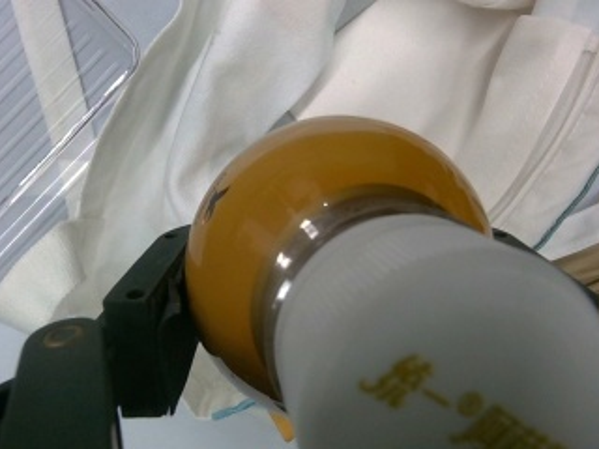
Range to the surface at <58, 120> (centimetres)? about 22.7 cm
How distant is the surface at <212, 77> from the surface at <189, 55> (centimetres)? about 3.0 cm
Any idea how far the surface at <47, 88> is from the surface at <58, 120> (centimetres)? about 1.8 cm
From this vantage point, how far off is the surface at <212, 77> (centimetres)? about 17.6 cm
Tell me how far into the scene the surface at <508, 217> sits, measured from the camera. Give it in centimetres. about 22.0 cm
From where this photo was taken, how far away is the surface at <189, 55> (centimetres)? about 19.5 cm
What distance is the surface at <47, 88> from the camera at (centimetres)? about 22.4 cm
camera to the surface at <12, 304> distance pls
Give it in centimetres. about 15.0 cm
